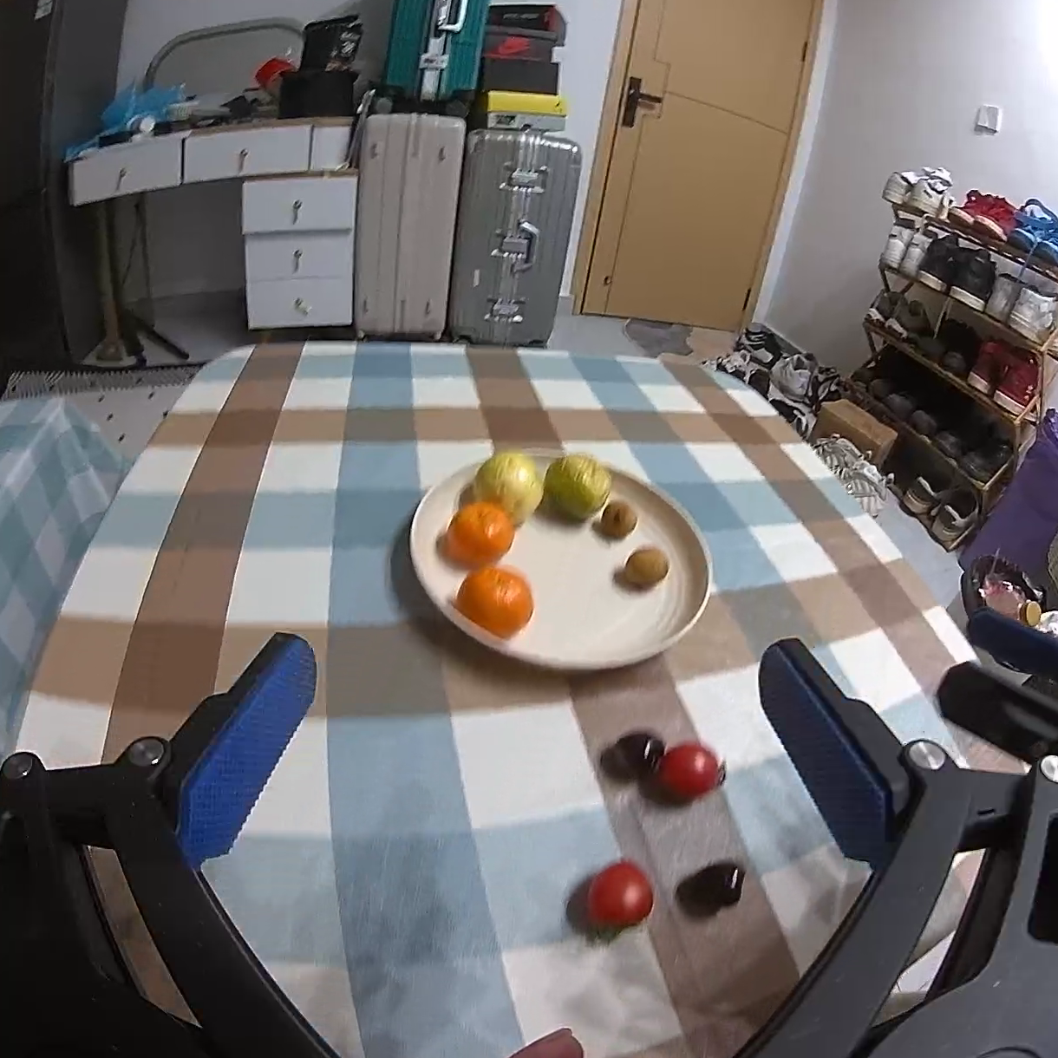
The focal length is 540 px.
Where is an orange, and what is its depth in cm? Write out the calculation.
Location: (494, 596)
Edge pixels: (465, 579), (530, 618)
Span in pixels = √((530 − 465)² + (618 − 579)²) = 76 px
Actual span ≈ 4.9 cm
Distance from the camera = focal length × actual span / span in pixels = 540 × 4.9 / 76 = 34.8 cm
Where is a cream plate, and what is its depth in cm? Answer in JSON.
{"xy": [591, 623], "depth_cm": 37.5}
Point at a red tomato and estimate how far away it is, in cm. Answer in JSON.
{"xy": [619, 893], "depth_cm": 19.9}
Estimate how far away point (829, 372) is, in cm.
205.5
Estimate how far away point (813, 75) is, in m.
1.962
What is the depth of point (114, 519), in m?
0.376
